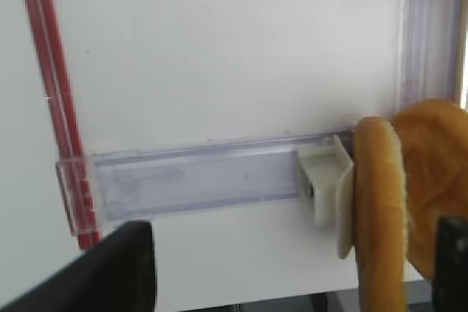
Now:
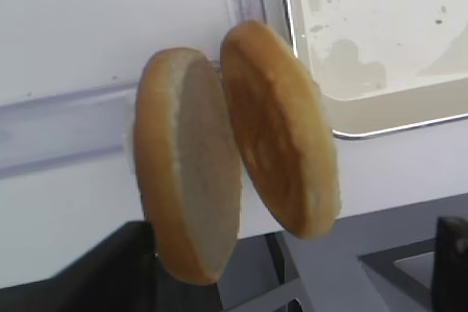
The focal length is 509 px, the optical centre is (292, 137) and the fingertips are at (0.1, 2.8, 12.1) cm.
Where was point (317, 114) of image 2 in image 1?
out of view
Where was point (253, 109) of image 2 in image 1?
[438, 179]
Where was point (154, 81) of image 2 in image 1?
[381, 151]
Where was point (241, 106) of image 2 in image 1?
[415, 174]
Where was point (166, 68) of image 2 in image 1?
[387, 139]
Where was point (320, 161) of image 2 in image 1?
out of view
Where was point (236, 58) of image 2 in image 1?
[424, 132]
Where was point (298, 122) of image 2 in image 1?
out of view
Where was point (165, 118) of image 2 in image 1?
[398, 188]
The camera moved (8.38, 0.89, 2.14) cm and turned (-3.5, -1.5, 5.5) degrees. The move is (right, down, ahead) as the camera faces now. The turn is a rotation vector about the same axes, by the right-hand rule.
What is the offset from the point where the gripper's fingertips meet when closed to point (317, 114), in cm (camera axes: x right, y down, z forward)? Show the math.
Match in image 1: out of view, so can't triangulate
Depth ≈ 16.8 cm
Right of the camera = (x − centre x) × depth ÷ focal length = (317 − 292) × 16.8 ÷ 509 = 0.8 cm
Down from the camera = (y − centre y) × depth ÷ focal length = (114 − 137) × 16.8 ÷ 509 = -0.8 cm
From the fingertips = (right, down, depth) − fingertips = (0.8, -0.8, 16.8) − (0.1, 2.8, 12.1) = (0.7, -3.6, 4.7) cm
Is that point where the fingertips would close? no
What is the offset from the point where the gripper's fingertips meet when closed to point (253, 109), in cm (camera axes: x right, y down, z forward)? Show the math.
Match in image 1: (438, 179)
Lens distortion: small
Corrected for the turn = (438, 179) rotated by (3.5, 1.5, -5.5) degrees = (454, 133)
Disparity in x = 454 − 253 = 201 px
Pixels from centre = 454 − 292 = 162 px
Depth = (focal length × move right − pixels from centre × move ahead) ÷ disparity = (509 × 8.38 − 162 × 2.14) ÷ 201 = (4265.42 − 346.68) ÷ 201 = 3918.74 ÷ 201 = 19.5 cm
Right of the camera = (x − centre x) × depth ÷ focal length = (253 − 292) × 19.5 ÷ 509 = -1.5 cm
Down from the camera = (y − centre y) × depth ÷ focal length = (109 − 137) × 19.5 ÷ 509 = -1.1 cm
From the fingertips = (right, down, depth) − fingertips = (-1.5, -1.1, 19.5) − (0.1, 2.8, 12.1) = (-1.6, -3.9, 7.4) cm
Is that point where the fingertips would close? no
